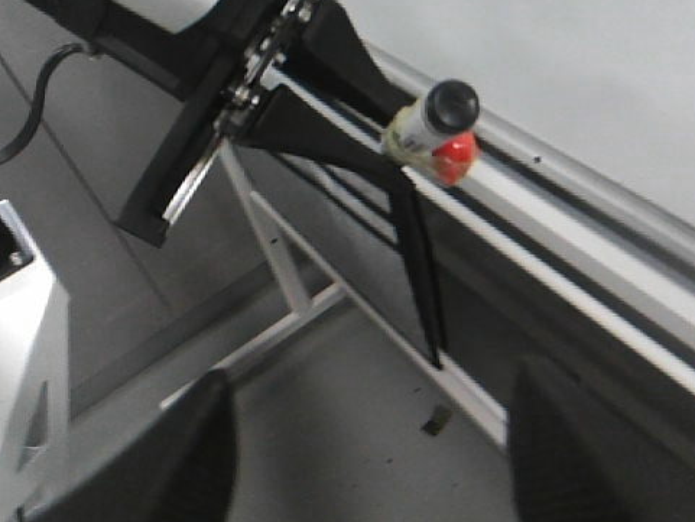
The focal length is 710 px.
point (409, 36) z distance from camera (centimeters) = 38
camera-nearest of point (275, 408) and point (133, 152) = point (133, 152)
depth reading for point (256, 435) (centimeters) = 132
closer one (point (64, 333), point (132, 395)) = point (64, 333)
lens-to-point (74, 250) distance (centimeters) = 117
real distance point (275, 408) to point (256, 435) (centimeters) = 6
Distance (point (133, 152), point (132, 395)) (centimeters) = 53
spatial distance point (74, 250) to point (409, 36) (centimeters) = 92
